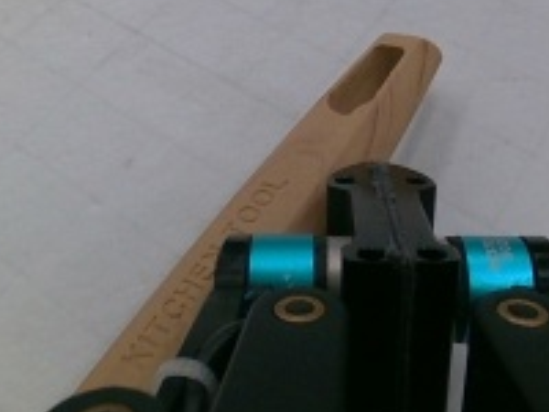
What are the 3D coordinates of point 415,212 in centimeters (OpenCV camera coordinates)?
(1.9, 0.1, 8.1)

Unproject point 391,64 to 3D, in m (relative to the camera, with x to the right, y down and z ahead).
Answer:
(0.023, -0.028, 0.115)

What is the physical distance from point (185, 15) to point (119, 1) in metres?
0.018

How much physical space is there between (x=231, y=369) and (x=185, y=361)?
1.0cm

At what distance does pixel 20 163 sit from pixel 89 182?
0.016m

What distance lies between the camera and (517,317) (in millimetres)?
65

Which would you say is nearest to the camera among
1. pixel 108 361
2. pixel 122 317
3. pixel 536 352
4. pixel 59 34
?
pixel 536 352

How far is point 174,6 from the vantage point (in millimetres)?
149

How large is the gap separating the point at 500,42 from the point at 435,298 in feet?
0.299

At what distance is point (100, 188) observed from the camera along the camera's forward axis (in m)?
0.124

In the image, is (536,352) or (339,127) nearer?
(536,352)

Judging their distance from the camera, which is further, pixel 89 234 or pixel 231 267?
pixel 89 234

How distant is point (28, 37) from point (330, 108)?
0.280 feet

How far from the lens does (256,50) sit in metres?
0.140

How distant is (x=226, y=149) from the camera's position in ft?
0.418

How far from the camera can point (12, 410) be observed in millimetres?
104

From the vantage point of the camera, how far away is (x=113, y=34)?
145 millimetres

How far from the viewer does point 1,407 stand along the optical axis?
104mm

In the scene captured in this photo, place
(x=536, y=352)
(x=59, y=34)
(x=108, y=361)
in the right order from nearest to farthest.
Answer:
(x=536, y=352), (x=108, y=361), (x=59, y=34)

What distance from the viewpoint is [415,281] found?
69mm

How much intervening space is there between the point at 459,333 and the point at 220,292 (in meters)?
0.031

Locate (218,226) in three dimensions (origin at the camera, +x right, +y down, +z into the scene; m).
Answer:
(-0.008, 0.003, 0.093)
